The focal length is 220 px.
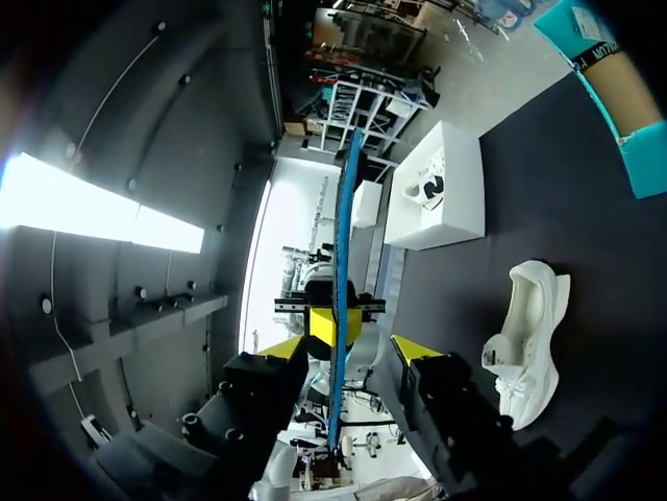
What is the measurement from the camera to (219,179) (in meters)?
3.660

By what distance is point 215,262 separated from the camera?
4.313 meters

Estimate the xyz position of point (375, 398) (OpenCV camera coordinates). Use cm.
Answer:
(26.0, 138.9, 182.4)

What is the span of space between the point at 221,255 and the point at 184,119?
10.332 ft

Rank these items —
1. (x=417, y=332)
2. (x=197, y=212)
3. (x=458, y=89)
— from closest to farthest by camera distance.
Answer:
(x=417, y=332)
(x=458, y=89)
(x=197, y=212)

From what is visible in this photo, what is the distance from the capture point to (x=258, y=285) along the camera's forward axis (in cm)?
460.8

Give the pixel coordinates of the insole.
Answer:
(343, 262)

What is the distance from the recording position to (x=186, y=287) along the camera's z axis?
122.98 inches

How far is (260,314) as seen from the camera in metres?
4.557

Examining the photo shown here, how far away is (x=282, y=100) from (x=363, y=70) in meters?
2.187

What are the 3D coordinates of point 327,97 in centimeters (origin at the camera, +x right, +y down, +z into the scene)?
(-34.2, -252.8, 280.2)

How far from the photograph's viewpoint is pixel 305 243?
15.478 ft

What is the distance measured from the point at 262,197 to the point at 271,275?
5.775 ft

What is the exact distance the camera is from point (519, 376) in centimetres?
19.9

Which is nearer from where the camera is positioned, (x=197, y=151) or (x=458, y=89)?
(x=458, y=89)

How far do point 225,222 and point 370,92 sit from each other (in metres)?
4.082

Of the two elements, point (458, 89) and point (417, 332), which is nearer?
point (417, 332)

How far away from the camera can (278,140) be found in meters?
4.623
